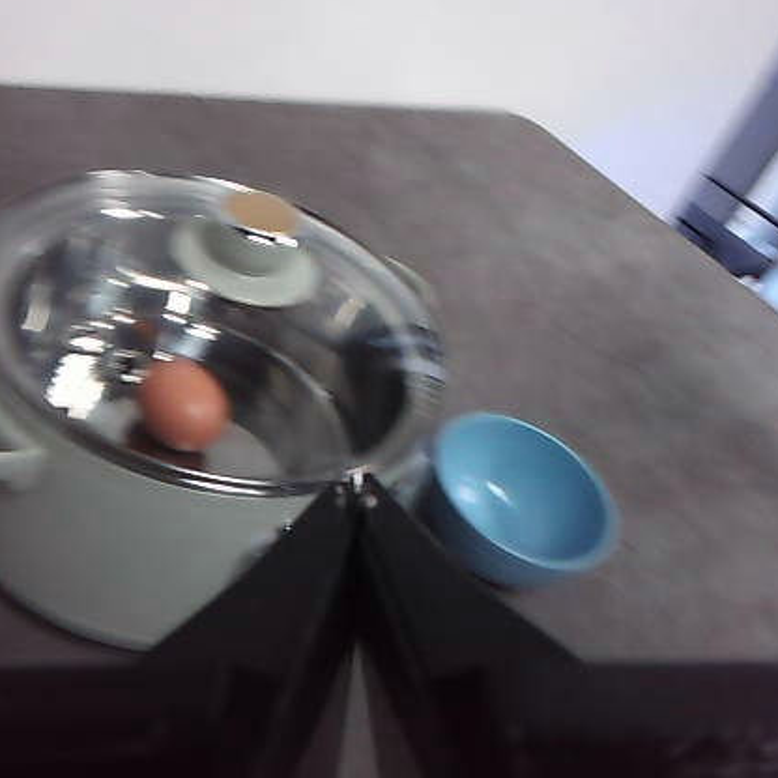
Query: How far in the gripper's pointing direction does the brown egg at <184, 403> lie beyond the fingertips?
A: 12 in
B: 17 in
Result: A
Query: Forward gap along the tool axis between gripper tips and the lid at <113, 273>?
A: 13 in
B: 1 in
C: 6 in
D: 3 in
Result: A
Query: Determine the left-right offset of the lid at <113, 273> from the fingertips.
A: 5 in to the left
B: 5 in to the right
Result: A
